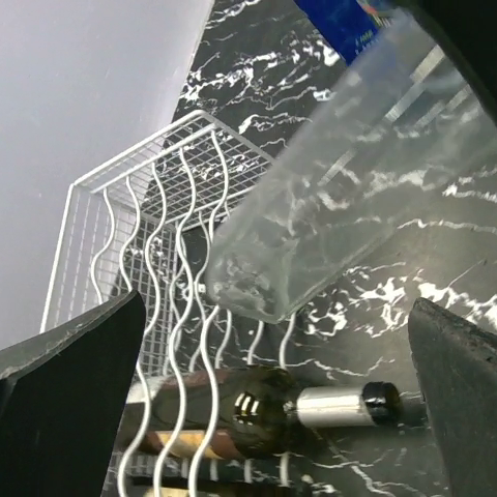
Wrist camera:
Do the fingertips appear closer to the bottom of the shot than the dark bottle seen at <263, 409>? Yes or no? No.
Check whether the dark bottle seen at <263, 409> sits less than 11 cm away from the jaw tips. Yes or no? No.
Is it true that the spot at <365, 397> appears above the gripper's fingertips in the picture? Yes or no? No.
